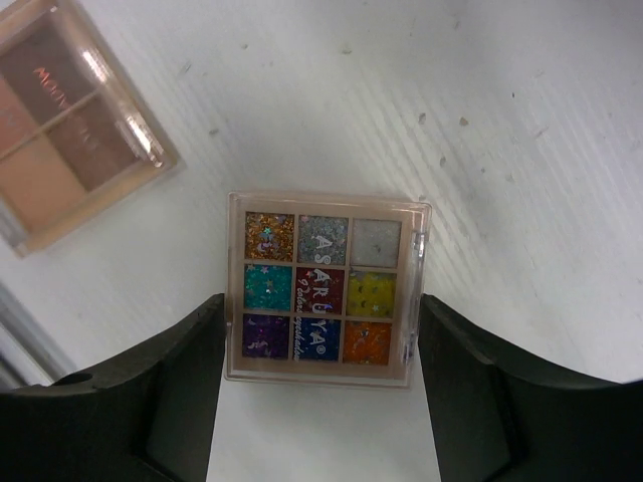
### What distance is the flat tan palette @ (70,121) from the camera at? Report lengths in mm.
138 mm

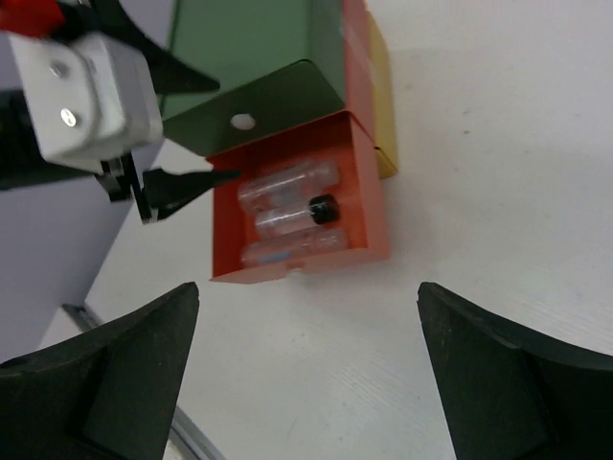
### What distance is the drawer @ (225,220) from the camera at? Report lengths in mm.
439 mm

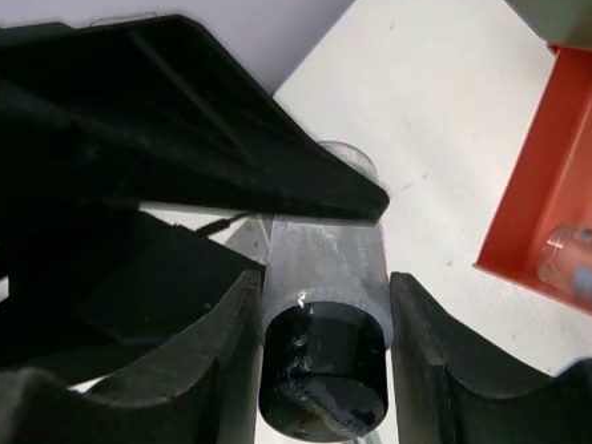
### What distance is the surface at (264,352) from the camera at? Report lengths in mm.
119 mm

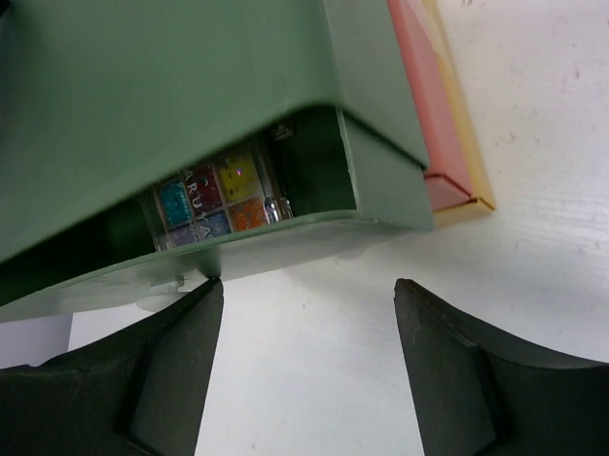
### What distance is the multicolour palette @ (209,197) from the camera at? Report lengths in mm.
146 mm

